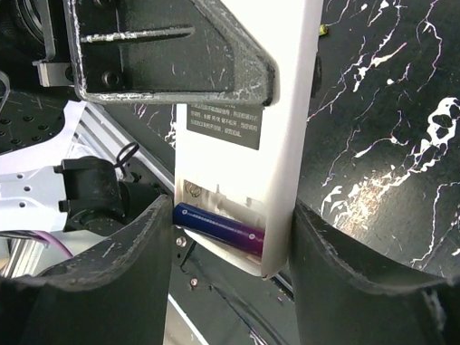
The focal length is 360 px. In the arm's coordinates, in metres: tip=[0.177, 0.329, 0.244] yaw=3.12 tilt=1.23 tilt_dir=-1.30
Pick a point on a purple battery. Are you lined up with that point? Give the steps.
Purple battery: pixel (220, 228)
Spot straight below the gripper: (233, 207)
Offset right in the picture ≈ 0.005 m (measured parallel to the ground, though from here the point appears left of the landing spot)
Offset up in the picture ≈ -0.010 m
Picture right, in the arm's axes = (cos(yaw), sin(yaw)) = (cos(3.12), sin(3.12)) = (-1.000, 0.022)
Picture up, in the arm's axes = (-sin(yaw), cos(yaw)) = (-0.022, -1.000)
Move = offset right * picture right + offset up * picture up = 0.005 * (-1.000, 0.022) + (-0.010) * (-0.022, -1.000) = (-0.005, 0.010) m
Goal = tip + move = (0.177, 0.329) + (-0.005, 0.010) = (0.172, 0.339) m
Distance to move = sqrt((-0.005)^2 + 0.010^2) = 0.011 m
Lined up (within 0.02 m)? 0.011 < 0.02, so yes
